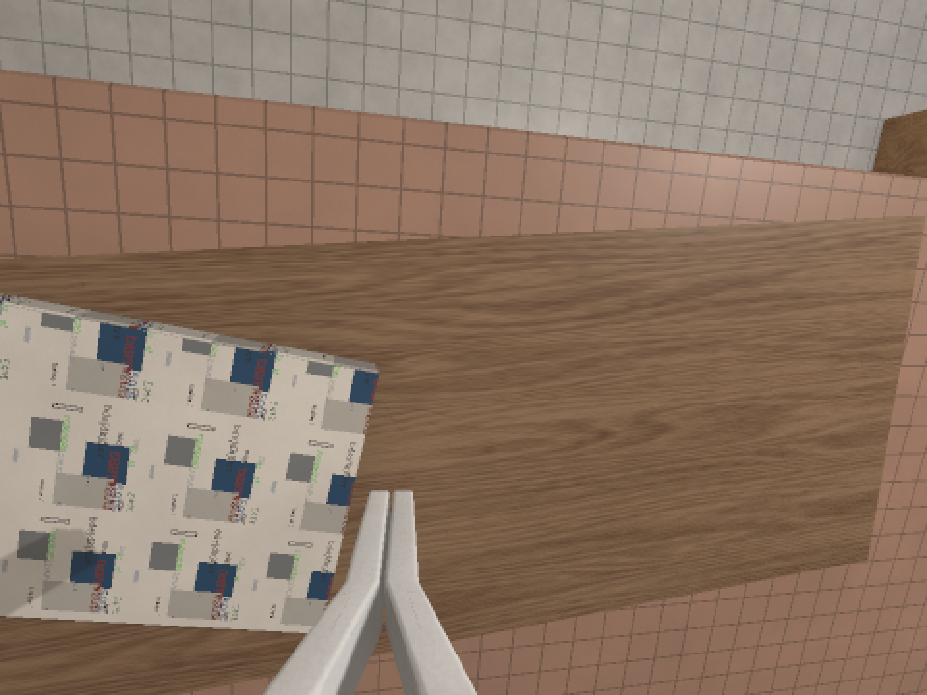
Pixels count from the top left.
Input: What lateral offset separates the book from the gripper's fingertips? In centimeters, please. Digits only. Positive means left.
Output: 13.6
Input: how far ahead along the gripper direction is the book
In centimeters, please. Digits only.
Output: 6.8
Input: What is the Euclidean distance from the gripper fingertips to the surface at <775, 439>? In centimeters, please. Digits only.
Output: 26.3
